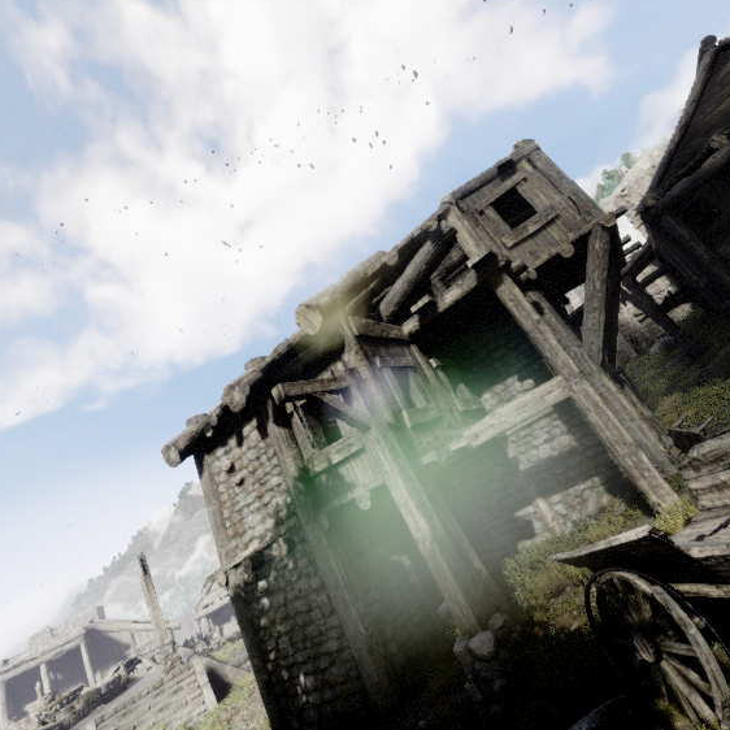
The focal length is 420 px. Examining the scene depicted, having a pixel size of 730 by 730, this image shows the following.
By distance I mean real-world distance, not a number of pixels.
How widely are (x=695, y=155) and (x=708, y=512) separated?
52.3 feet

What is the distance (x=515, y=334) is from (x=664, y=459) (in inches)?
156

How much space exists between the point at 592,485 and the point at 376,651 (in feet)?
19.4

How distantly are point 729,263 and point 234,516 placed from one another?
17.5m

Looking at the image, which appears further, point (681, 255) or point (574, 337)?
point (681, 255)

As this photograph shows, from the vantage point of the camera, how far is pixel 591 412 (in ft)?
24.7

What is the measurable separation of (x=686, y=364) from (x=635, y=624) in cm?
1998

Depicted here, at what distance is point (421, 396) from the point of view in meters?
8.51

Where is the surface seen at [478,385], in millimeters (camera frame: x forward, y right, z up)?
(10975, 2924, -518)

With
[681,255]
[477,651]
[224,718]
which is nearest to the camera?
[477,651]

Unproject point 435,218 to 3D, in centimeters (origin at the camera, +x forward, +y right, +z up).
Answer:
(880, 147, 310)

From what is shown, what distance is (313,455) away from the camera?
25.7ft

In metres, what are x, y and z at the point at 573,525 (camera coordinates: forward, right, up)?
(9.75, 4.70, -3.64)

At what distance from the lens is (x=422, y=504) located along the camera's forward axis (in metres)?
5.43

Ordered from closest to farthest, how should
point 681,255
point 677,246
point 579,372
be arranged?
point 579,372, point 677,246, point 681,255

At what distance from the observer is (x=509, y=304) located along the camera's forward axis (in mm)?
8409

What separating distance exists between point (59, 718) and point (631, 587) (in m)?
22.5

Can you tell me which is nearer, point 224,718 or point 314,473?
point 314,473

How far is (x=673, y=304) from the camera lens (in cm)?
2566

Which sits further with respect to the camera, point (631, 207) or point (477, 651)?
point (631, 207)

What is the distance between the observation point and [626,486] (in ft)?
28.8

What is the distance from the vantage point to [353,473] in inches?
292

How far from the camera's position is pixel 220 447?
9.36 m
